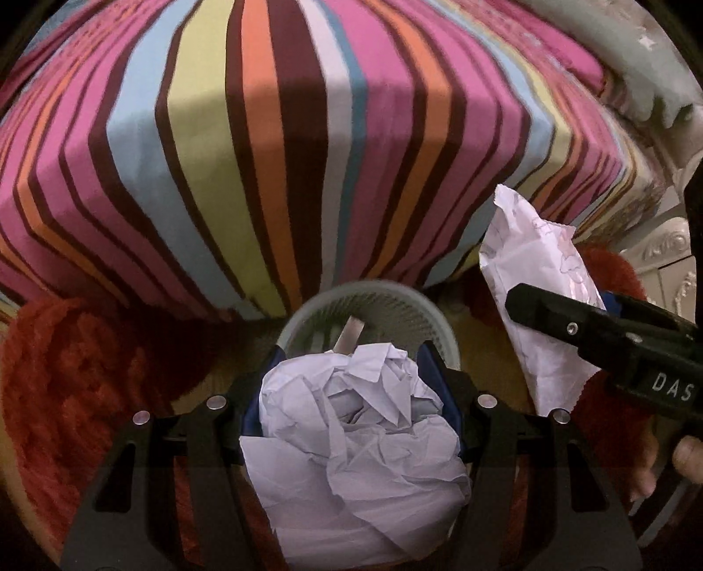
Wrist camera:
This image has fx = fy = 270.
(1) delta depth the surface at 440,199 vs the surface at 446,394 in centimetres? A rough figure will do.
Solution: The difference in camera distance, the surface at 440,199 minus the surface at 446,394, is 11cm.
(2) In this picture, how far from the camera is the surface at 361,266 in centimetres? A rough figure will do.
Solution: The surface at 361,266 appears at a camera distance of 27cm.
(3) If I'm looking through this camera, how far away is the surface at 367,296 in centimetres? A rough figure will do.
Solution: The camera sees the surface at 367,296 at a depth of 35cm.
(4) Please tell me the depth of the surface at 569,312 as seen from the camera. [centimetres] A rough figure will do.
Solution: Measured from the camera, the surface at 569,312 is 7cm away.
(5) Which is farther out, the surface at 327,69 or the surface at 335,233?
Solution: Between the surface at 327,69 and the surface at 335,233, the one lying at greater depth is the surface at 335,233.
